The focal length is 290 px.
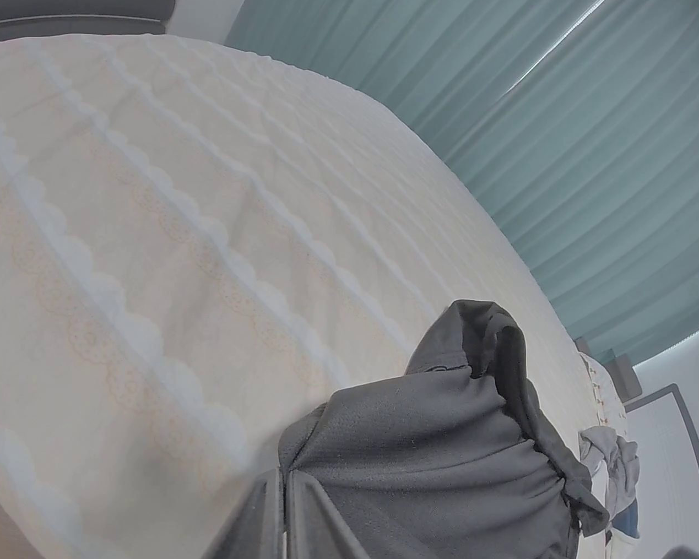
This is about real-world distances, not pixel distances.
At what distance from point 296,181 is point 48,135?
211mm

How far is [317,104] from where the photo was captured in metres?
0.519

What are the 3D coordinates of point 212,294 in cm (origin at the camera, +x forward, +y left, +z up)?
(14.2, 7.3, -0.6)

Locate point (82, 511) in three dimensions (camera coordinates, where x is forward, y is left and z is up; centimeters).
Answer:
(5.0, 9.2, -8.1)

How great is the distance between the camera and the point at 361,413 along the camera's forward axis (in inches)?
5.60

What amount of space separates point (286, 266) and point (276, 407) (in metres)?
0.097

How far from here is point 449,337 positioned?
263 mm

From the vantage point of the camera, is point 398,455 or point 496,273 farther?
point 496,273

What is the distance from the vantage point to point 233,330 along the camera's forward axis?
0.138m

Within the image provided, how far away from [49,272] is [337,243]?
21.0 centimetres

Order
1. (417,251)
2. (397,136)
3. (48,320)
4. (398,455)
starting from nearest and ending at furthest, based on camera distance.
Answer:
(48,320) < (398,455) < (417,251) < (397,136)

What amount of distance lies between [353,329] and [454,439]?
11.8cm

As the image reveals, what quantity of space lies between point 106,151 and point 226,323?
15.1 cm

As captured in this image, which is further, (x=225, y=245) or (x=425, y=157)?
(x=425, y=157)

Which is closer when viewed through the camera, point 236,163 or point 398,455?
point 398,455

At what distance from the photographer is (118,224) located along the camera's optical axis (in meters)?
0.124

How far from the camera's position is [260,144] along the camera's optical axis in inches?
10.90

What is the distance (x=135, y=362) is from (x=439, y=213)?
21.94 inches

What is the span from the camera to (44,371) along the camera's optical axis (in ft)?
0.218

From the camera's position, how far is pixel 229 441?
0.104 meters

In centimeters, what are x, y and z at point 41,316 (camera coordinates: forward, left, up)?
(7.5, 12.7, -1.0)

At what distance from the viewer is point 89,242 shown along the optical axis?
0.351 feet

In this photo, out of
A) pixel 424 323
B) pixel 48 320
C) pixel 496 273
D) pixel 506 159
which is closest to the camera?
pixel 48 320
